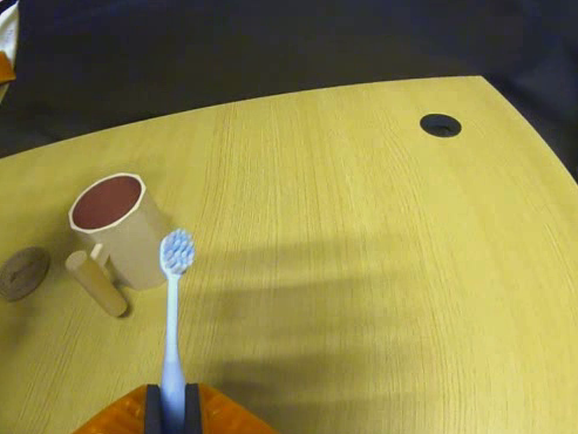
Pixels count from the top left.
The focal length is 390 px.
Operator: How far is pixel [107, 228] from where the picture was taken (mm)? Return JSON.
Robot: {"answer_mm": 280}
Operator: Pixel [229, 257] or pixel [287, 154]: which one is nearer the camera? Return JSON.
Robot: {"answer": "pixel [229, 257]"}
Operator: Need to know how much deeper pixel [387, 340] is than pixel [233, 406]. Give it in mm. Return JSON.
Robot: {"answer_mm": 163}
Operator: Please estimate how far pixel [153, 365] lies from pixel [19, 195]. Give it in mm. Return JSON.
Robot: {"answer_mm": 451}
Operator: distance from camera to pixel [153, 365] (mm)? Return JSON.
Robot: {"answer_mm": 284}
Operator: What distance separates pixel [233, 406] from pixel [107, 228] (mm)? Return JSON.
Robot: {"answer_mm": 219}
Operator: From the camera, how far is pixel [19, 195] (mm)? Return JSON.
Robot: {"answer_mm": 514}
